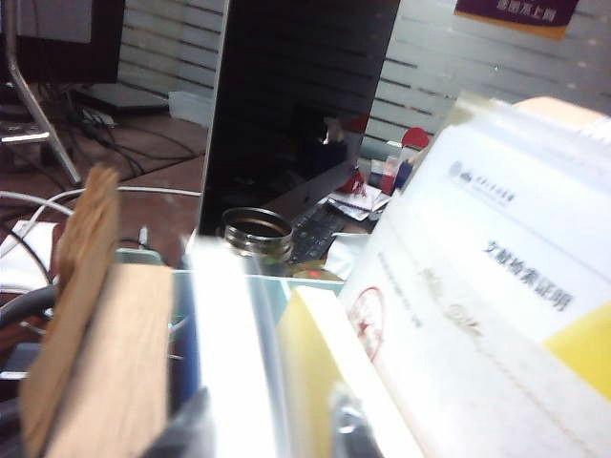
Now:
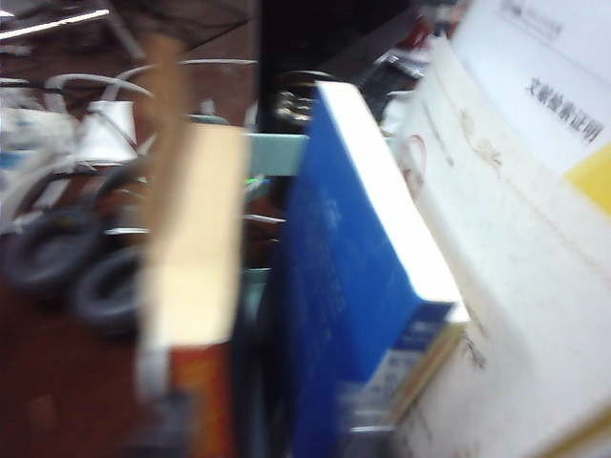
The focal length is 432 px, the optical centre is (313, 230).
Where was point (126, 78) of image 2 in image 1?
[56, 200]
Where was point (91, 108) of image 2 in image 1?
[12, 228]
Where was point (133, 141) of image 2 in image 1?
[46, 267]
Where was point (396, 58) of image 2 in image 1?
[335, 201]
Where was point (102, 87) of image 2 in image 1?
[29, 206]
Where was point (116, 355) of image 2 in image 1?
out of view
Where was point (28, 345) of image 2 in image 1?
out of view
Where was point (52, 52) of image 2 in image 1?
out of view
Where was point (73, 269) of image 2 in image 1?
out of view
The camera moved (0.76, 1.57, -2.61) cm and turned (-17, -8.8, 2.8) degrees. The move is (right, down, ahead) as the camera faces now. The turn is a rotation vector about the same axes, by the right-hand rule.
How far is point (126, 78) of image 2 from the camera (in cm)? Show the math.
In image 1: (56, 200)
Lens distortion: small
Corrected for the turn = (56, 200) rotated by (17, 8.8, -2.8) degrees = (123, 83)
Shift in y = 83 − 78 = 5 px, too small to triangulate
Depth by eye ≈ 73.0 cm
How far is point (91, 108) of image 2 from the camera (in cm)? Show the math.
In image 1: (12, 228)
Lens distortion: small
Corrected for the turn = (12, 228) rotated by (17, 8.8, -2.8) degrees = (90, 115)
Shift in y = 115 − 108 = 7 px, too small to triangulate
Depth by eye ≈ 63.8 cm
